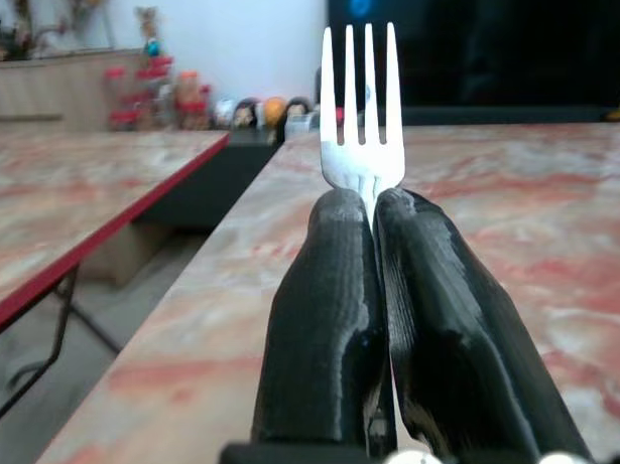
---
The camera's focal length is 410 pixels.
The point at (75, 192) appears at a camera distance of 0.63 m.
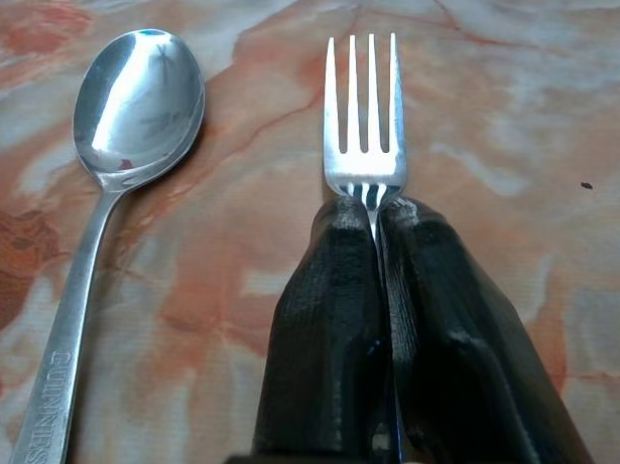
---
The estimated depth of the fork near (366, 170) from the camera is 0.13 m.
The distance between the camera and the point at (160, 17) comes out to 0.18 m.
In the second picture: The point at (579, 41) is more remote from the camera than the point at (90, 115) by 0.04 m.
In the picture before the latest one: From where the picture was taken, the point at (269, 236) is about 0.44 m away.
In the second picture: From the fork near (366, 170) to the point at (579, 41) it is 0.11 m.
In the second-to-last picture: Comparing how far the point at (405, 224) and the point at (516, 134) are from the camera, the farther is the point at (516, 134).
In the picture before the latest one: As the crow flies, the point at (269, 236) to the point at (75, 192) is 0.38 m.
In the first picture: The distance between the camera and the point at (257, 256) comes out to 0.41 m.
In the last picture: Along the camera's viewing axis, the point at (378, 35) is 0.17 m out.
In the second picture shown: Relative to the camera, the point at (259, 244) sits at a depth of 0.11 m.
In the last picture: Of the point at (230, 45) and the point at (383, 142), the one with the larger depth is the point at (230, 45).
